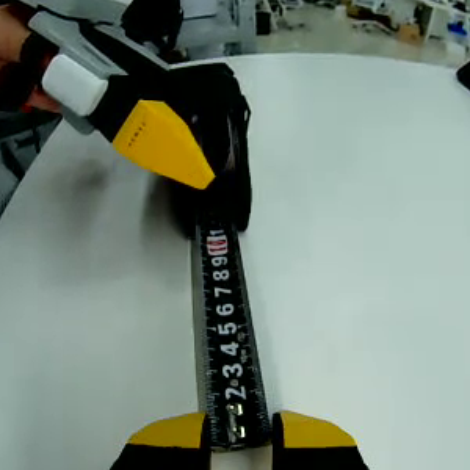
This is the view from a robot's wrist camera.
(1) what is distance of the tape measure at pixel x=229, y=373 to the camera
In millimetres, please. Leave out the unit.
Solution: 118
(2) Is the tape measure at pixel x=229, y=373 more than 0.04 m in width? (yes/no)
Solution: No.
